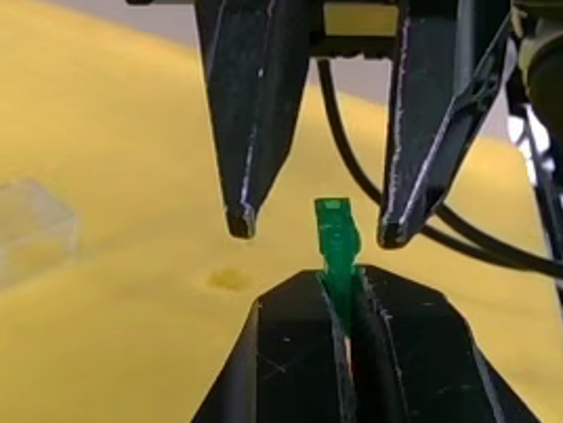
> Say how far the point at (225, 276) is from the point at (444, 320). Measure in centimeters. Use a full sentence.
The Euclidean distance from the point at (225, 276) to the point at (444, 320) measures 27.9 cm.
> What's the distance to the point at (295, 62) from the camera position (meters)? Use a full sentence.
From the viewpoint of this photo, the point at (295, 62) is 0.150 m away.
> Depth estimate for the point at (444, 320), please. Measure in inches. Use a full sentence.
The range from the camera to the point at (444, 320) is 3.1 in.
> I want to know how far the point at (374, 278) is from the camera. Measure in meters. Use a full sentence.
The z-distance from the camera to the point at (374, 278) is 0.091 m.
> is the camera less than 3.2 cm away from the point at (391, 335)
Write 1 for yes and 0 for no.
0
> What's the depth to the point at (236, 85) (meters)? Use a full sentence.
The range from the camera to the point at (236, 85) is 0.125 m.
